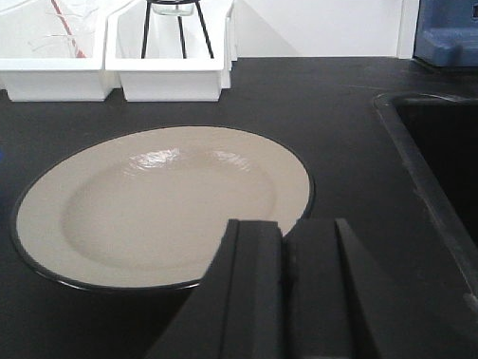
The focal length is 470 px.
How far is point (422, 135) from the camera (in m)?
0.679
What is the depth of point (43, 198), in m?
0.364
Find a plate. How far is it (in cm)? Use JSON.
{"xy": [156, 203], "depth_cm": 39.8}
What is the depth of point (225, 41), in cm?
64.7
